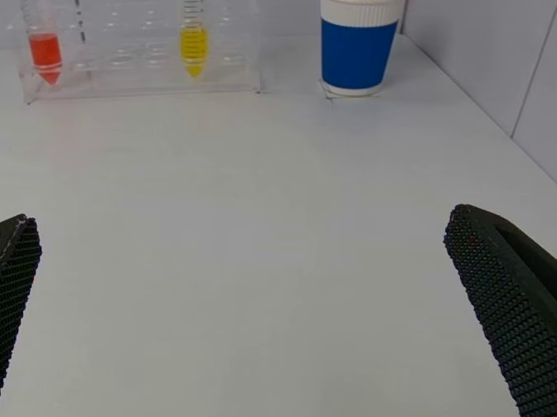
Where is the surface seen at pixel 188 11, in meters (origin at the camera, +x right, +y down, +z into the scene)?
(-0.094, -0.201, 0.559)

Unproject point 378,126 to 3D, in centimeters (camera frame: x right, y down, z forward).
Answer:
(8.4, -7.1, 49.4)

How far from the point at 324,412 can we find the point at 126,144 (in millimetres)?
295

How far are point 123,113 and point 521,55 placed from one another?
33.8 centimetres

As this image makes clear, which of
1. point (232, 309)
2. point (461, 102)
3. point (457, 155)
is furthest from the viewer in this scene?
point (461, 102)

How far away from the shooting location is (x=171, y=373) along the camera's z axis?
0.849 ft

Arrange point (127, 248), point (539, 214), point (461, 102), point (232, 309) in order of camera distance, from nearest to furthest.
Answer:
point (232, 309), point (127, 248), point (539, 214), point (461, 102)

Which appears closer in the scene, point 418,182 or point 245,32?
point 418,182

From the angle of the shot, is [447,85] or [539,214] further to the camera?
[447,85]

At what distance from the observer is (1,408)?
0.233 meters

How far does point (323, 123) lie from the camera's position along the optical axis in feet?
1.623

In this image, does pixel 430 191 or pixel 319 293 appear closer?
pixel 319 293

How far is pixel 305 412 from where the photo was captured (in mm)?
246

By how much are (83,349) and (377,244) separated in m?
0.192

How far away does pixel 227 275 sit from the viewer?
322 millimetres

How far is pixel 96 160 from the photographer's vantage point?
0.429 meters

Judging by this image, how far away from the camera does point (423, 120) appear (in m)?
0.506

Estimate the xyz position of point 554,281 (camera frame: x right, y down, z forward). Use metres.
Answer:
(0.048, 0.013, 0.102)

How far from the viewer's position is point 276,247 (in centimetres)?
34.6

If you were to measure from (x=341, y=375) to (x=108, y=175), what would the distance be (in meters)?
0.243

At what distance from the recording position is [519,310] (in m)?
0.100

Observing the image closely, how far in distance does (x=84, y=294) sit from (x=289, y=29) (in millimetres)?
498

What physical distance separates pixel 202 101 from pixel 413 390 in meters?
0.356
